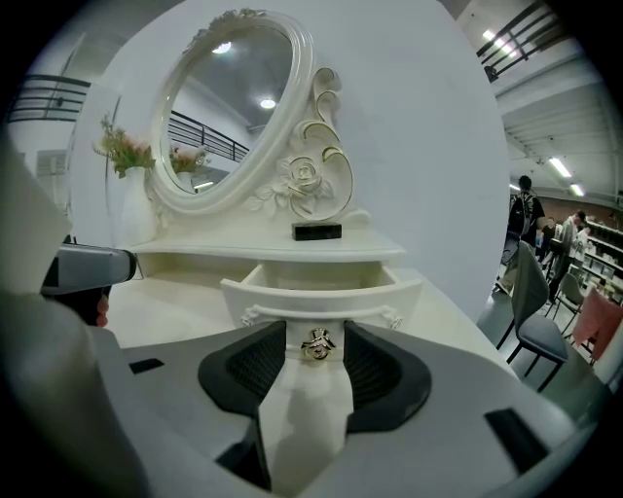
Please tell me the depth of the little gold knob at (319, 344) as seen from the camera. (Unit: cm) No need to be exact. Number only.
10

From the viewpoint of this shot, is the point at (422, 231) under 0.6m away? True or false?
True

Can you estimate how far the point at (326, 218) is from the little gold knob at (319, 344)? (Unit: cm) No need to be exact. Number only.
20

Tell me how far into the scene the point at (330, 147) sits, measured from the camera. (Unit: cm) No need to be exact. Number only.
22

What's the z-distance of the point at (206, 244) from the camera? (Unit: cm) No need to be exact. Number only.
18

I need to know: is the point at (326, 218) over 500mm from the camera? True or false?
False

